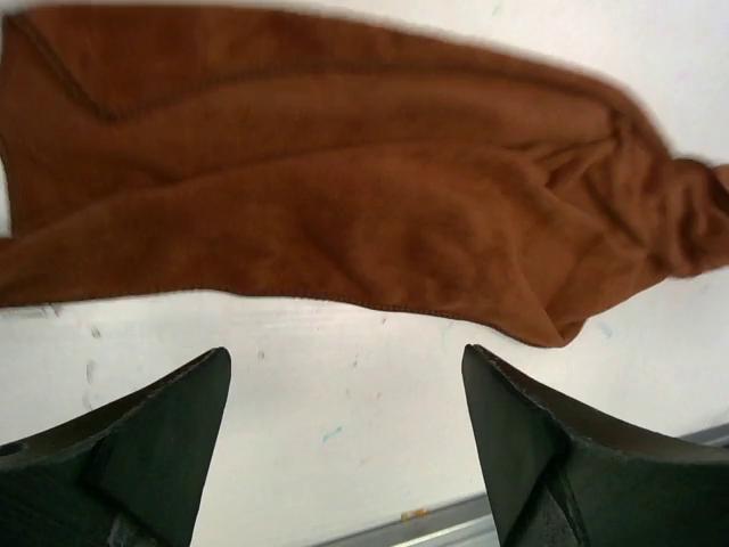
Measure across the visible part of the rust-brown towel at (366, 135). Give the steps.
Physical size ≈ 17.1 cm
Edge pixels: (354, 302), (374, 27)
Apparent size = √((374 − 354)² + (302 − 27)²) = 276 px
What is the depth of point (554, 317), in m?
0.363
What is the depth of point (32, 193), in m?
0.220
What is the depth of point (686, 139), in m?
0.389
